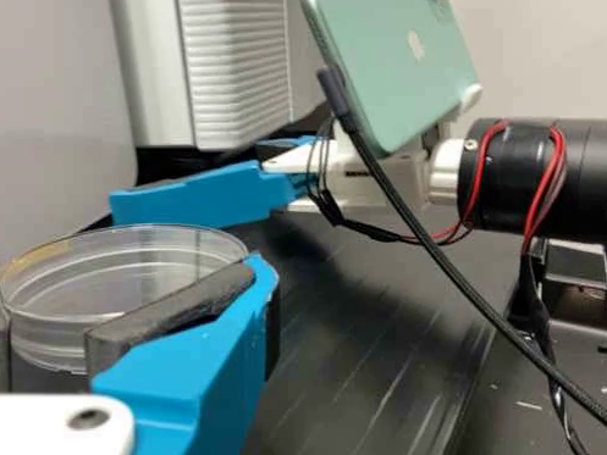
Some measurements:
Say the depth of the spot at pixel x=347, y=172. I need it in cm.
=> It's 28.0cm away.
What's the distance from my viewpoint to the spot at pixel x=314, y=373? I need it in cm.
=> Its depth is about 22.6cm.
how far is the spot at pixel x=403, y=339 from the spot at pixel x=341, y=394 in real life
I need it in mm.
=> Just about 47mm.
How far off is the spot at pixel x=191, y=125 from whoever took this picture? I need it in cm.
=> I'd estimate 43.1cm.
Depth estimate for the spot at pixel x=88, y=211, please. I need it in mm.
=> Close to 399mm.
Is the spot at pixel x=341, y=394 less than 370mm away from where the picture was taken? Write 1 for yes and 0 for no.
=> 1
